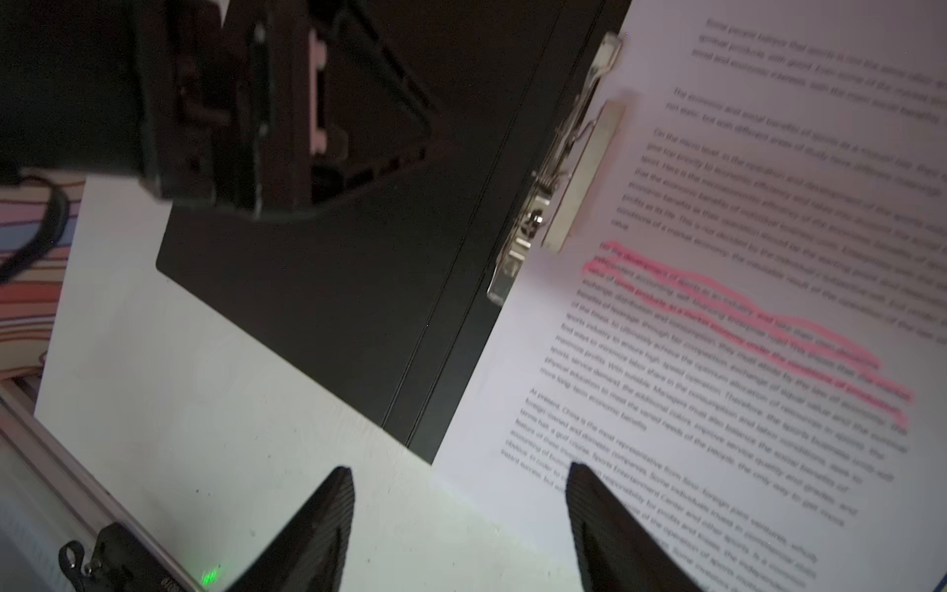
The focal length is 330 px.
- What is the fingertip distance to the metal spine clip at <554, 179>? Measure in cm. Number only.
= 15.3
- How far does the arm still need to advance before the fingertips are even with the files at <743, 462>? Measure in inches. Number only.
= 1.8
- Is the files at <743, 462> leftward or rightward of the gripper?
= right
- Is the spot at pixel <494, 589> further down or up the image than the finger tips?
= down
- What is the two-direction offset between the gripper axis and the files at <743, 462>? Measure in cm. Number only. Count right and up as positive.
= (14.1, -5.3)
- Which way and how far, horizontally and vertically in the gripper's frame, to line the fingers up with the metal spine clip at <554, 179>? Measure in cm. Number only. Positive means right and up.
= (5.7, 5.9)
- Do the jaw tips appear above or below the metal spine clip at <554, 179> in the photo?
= below
